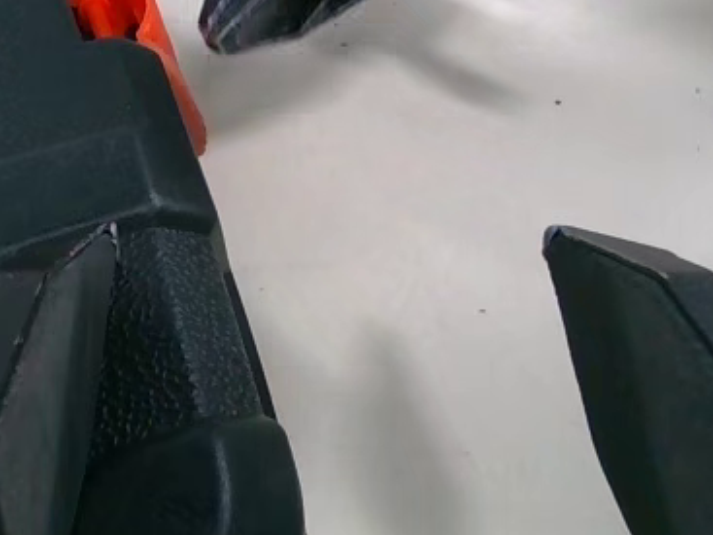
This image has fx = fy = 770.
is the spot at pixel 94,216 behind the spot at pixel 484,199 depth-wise nope
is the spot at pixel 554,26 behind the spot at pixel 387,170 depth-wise yep
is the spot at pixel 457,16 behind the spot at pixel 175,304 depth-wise yep
